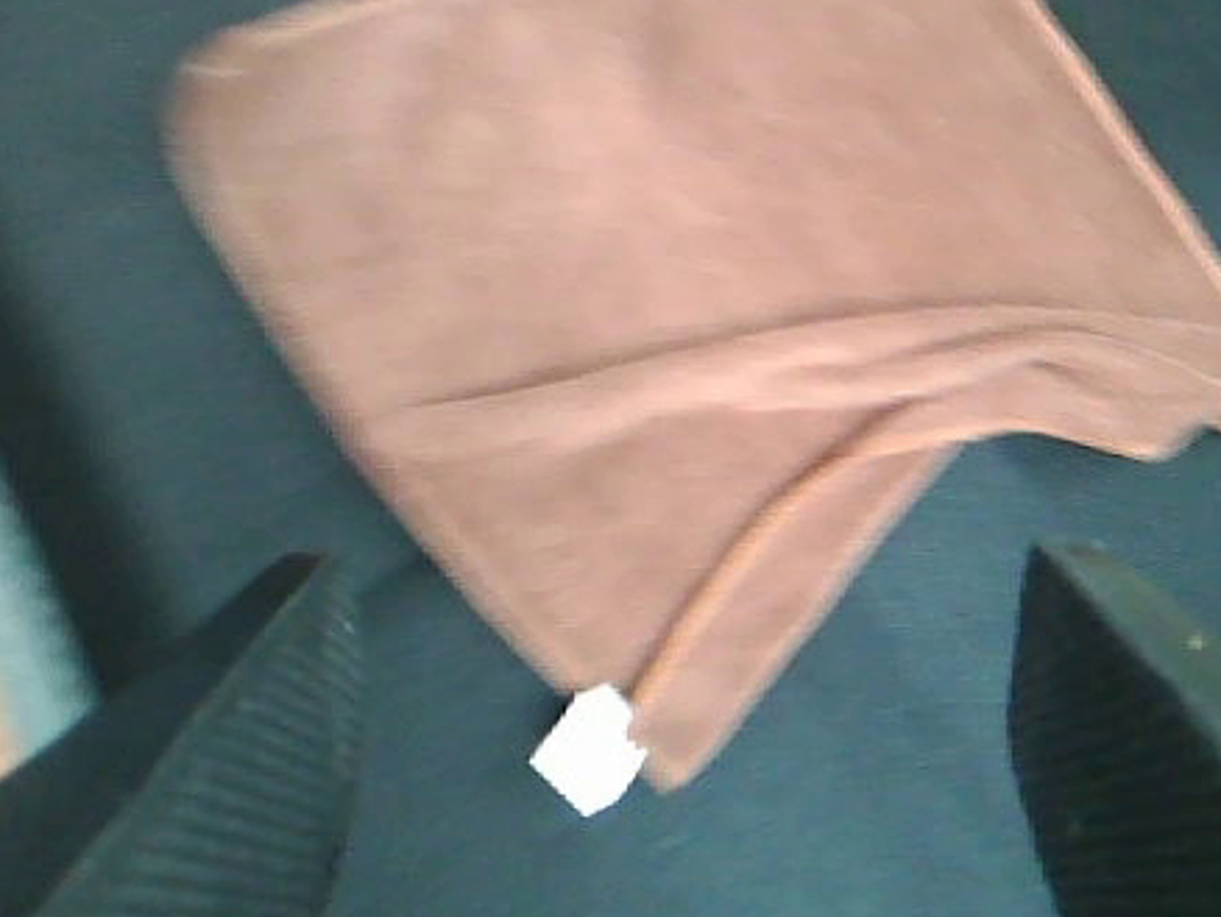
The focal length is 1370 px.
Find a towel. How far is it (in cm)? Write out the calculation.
Position in the image: (689, 235)
Edges: (354, 459), (1094, 77)
Span in pixels = sqrt((1094 - 354)^2 + (459 - 77)^2) = 833 px
Physical span: about 32.4 cm
Depth = focal length * physical span / span in pixels = 1370 * 32.4 / 833 = 53.3 cm
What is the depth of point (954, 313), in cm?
51.7
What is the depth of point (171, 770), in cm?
8.1
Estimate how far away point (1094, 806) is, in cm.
10.3
